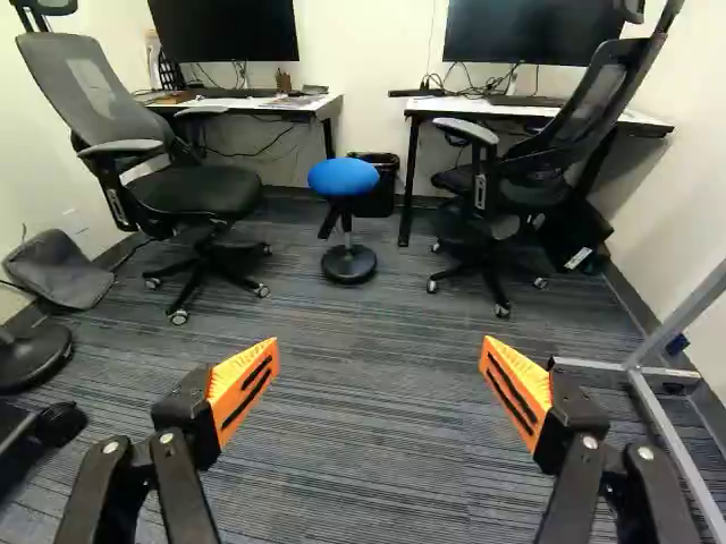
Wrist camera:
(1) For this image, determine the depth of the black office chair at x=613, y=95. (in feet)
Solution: About 2.6 ft
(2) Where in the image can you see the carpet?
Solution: x=363, y=443
